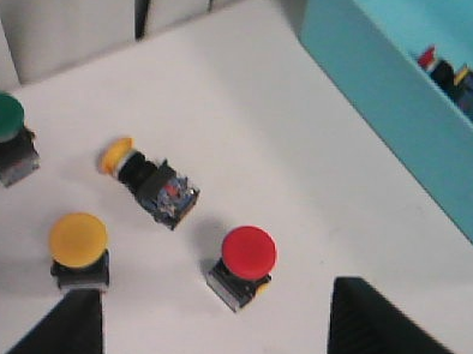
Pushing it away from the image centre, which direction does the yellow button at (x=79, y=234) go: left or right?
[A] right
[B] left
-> B
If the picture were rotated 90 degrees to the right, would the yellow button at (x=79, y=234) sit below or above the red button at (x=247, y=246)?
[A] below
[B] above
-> B
